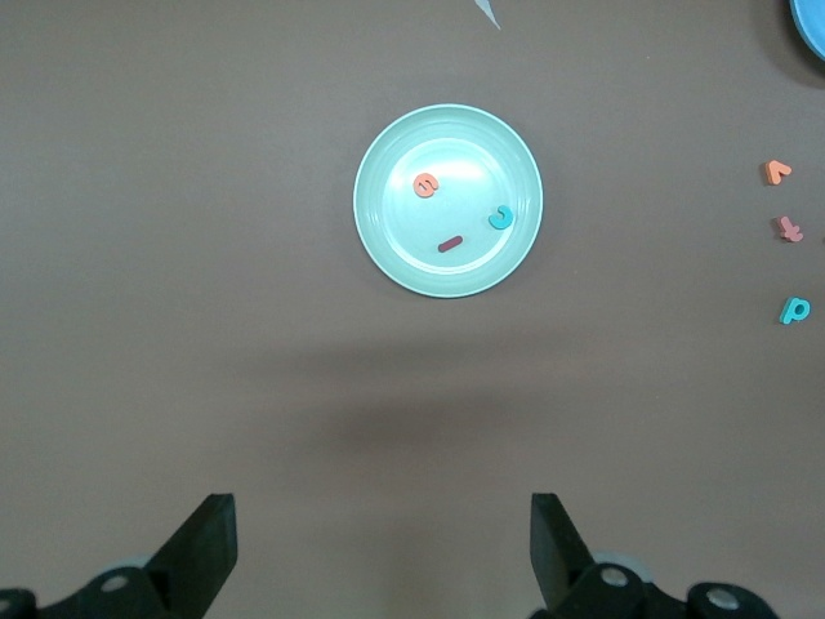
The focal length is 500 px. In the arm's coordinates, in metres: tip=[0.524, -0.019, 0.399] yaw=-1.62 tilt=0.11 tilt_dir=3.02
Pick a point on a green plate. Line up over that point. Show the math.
Green plate: at (482, 167)
Where the gripper would land: (409, 300)
Error right in the image ≈ 0.081 m
Error up in the image ≈ 0.143 m
Image right, in the arm's axes = (cos(yaw), sin(yaw)) = (cos(-1.62), sin(-1.62)) = (-0.049, -0.999)
Image up, in the arm's axes = (-sin(yaw), cos(yaw)) = (0.999, -0.049)
Move = error right × image right + error up × image up = 0.081 × (-0.049, -0.999) + 0.143 × (0.999, -0.049) = (0.139, -0.088) m
New position = tip + move = (0.524, -0.019) + (0.139, -0.088) = (0.663, -0.107) m
Distance to move = √(0.139² + (-0.088)²) = 0.165 m
Lined up already (within 0.02 m)? 0.165 ≥ 0.02, so no
